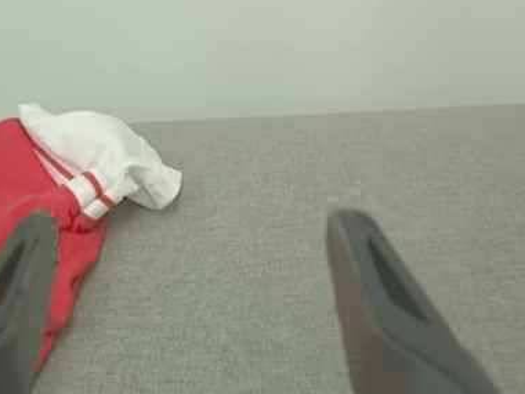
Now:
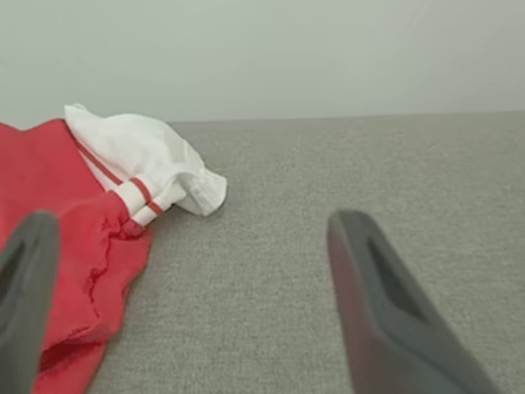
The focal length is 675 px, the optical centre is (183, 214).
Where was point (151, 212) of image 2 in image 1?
[102, 205]
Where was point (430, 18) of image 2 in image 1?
[387, 18]
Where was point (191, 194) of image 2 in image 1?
[144, 187]
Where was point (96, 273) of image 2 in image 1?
hidden
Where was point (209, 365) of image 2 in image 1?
[158, 355]
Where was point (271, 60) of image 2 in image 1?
[232, 61]
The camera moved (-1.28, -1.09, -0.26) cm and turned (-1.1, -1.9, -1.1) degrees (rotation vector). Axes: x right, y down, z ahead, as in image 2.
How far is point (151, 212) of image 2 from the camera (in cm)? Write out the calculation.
Same point in image 1: (102, 205)
Lens distortion: small
Corrected for the turn = (102, 205) rotated by (1.1, 1.9, 1.1) degrees = (125, 191)
Disparity in x = 125 - 151 = -26 px
Pixels from centre = 125 - 183 = -58 px
Depth = (focal length * move right - pixels from centre * move ahead) / disparity = (675 * (-1.28) - (-58) * (-0.26)) / (-26) = (-864 - 15.08) / (-26) = -879.08 / (-26) = 33.8 cm
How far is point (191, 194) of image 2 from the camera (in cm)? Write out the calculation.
Same point in image 1: (144, 187)
Lens distortion: small
Corrected for the turn = (144, 187) rotated by (1.1, 1.9, 1.1) degrees = (167, 174)
Disparity in x = 167 - 191 = -24 px
Pixels from centre = 167 - 183 = -16 px
Depth = (focal length * move right - pixels from centre * move ahead) / disparity = (675 * (-1.28) - (-16) * (-0.26)) / (-24) = (-864 - 4.16) / (-24) = -868.16 / (-24) = 36.2 cm
